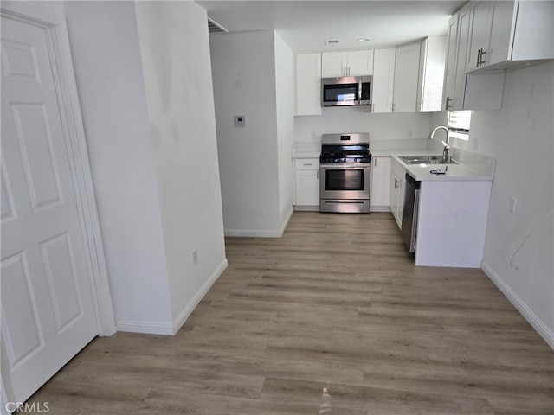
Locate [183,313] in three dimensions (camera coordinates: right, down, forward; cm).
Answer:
(-70, 80, 270)

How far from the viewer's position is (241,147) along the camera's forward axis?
14.3 ft

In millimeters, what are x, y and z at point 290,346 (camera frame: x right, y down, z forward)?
(90, 932, 2395)

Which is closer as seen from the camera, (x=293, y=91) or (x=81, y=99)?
(x=81, y=99)

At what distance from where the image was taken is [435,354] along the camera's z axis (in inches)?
89.0

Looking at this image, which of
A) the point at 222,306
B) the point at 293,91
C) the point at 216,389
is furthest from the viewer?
the point at 293,91

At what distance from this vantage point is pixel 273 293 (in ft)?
10.2

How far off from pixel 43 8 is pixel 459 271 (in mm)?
3803

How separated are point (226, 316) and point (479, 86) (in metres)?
2.92

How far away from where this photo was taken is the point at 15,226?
1.86m

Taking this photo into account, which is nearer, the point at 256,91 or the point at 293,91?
the point at 256,91

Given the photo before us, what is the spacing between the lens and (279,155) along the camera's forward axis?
14.5ft

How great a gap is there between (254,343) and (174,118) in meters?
1.66

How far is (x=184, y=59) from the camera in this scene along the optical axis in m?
2.68

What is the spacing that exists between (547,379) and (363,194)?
3.57 m

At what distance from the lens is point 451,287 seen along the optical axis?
123 inches

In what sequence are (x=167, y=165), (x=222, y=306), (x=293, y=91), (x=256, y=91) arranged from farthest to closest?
(x=293, y=91)
(x=256, y=91)
(x=222, y=306)
(x=167, y=165)

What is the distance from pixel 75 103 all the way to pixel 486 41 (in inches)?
116

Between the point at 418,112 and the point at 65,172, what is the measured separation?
5.11 m

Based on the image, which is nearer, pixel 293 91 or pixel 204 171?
pixel 204 171

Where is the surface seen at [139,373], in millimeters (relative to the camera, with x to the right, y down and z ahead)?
(-837, 1016, 2176)

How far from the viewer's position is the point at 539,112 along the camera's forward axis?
2.55 meters

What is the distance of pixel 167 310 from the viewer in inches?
99.4
